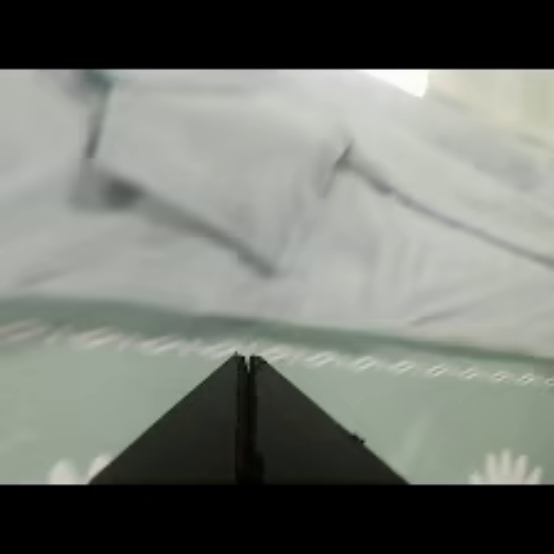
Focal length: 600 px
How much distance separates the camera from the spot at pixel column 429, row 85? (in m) 0.411 m
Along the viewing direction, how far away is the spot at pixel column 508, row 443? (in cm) 44.4 cm
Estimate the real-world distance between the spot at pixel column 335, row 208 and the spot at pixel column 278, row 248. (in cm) 5.1 cm
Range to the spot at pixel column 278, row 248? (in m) 0.342 m
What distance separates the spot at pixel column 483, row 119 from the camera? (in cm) 44.5 cm
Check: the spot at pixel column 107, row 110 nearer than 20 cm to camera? no
